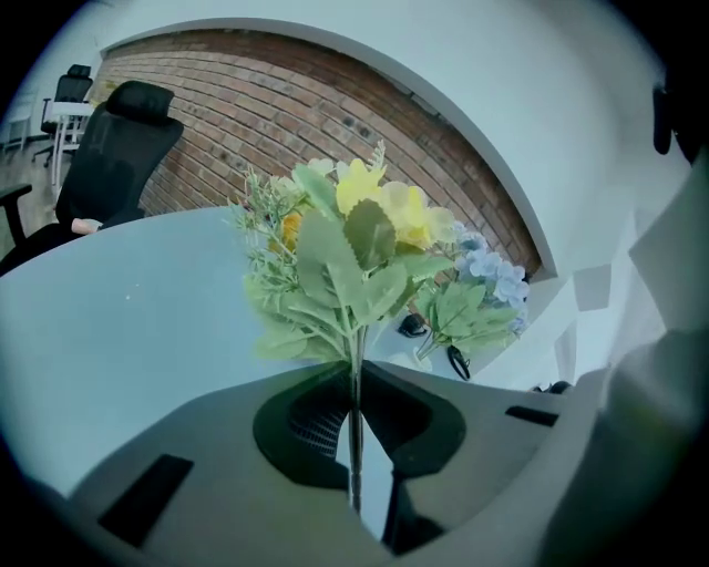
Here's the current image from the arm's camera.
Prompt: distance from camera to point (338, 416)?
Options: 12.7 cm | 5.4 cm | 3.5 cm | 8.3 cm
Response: 8.3 cm

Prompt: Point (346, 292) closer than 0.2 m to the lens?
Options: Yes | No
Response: Yes

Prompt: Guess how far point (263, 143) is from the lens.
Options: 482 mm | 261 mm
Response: 482 mm

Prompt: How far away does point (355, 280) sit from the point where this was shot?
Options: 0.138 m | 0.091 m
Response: 0.091 m

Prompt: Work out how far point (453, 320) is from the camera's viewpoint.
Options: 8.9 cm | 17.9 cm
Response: 17.9 cm

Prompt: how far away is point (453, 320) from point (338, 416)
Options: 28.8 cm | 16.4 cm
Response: 16.4 cm

